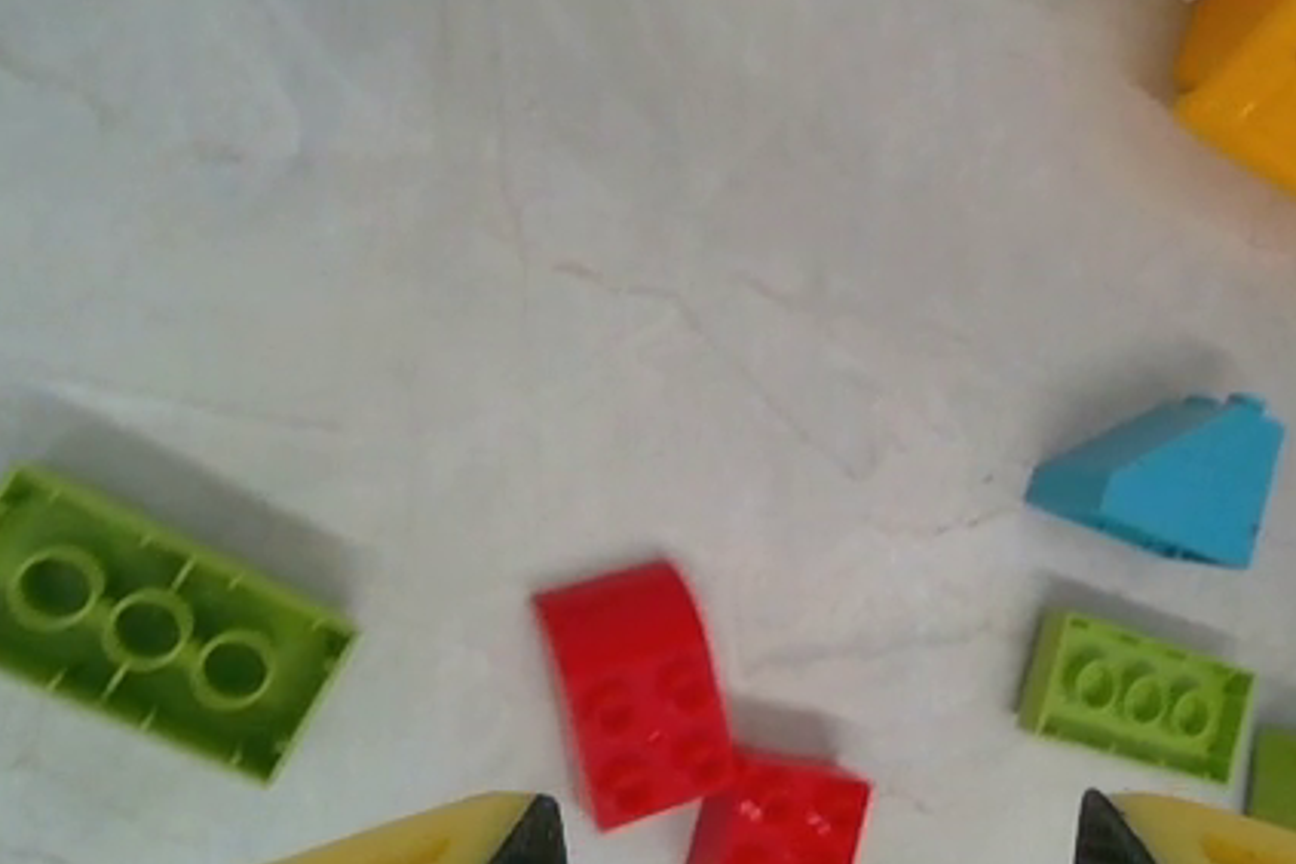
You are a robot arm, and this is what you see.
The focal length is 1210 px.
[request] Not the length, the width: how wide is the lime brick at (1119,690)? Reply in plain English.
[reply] The width of the lime brick at (1119,690) is 0.031m.
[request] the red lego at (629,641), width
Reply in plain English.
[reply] The red lego at (629,641) is roughly 0.030m across.
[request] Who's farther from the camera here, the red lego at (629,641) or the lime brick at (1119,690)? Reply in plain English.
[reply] Of the red lego at (629,641) and the lime brick at (1119,690), the one with the larger depth is the lime brick.
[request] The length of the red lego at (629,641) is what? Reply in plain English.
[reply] The object referred to as the red lego at (629,641) is roughly 0.048m long.
